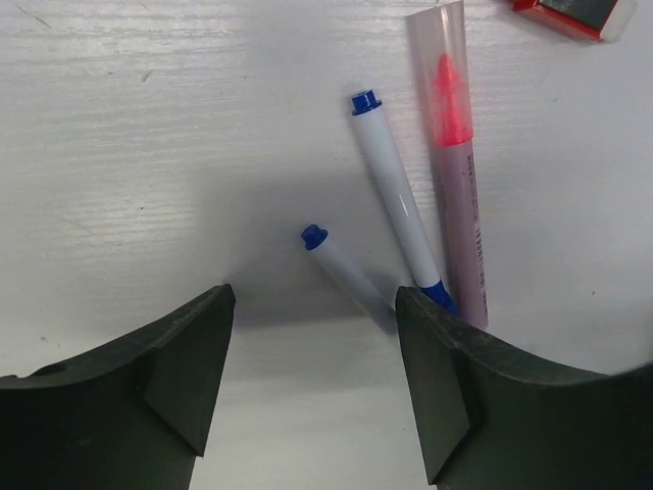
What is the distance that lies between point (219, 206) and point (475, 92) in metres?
0.091

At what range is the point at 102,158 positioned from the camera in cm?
12.5

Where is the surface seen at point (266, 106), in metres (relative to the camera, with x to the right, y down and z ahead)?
(-0.019, -0.044, 0.123)

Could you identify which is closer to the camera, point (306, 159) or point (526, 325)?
point (306, 159)

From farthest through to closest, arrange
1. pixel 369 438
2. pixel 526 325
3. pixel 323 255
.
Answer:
pixel 369 438
pixel 526 325
pixel 323 255

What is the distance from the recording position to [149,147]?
12.5 cm

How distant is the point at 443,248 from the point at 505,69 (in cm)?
6.2

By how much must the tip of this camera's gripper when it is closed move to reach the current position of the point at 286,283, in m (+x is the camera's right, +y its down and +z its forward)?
(-0.010, -0.004, 0.001)

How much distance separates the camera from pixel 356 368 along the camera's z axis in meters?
0.172

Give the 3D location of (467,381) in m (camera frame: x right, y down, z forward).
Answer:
(0.026, 0.025, 0.075)

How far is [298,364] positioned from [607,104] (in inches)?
5.81

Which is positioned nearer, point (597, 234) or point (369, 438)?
point (597, 234)

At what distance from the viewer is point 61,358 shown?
15.7 cm

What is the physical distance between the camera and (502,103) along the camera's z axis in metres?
0.128

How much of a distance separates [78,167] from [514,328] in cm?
17.5

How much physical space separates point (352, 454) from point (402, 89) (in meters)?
0.168

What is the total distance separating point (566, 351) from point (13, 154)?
0.225 meters

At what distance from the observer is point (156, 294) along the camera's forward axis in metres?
0.148

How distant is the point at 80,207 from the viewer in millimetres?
132

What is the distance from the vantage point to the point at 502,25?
0.118 meters

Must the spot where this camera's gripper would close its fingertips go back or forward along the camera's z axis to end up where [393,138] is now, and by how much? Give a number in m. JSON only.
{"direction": "back", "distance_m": 0.020}

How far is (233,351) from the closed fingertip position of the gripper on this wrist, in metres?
0.044

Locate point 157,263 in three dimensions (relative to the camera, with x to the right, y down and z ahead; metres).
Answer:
(-0.062, 0.005, 0.143)

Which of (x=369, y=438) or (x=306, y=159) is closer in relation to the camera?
(x=306, y=159)

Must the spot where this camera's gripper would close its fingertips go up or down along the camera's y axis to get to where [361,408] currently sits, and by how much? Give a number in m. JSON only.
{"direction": "down", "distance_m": 0.056}

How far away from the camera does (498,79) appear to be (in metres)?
0.125

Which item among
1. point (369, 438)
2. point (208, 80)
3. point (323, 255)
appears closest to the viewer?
point (208, 80)
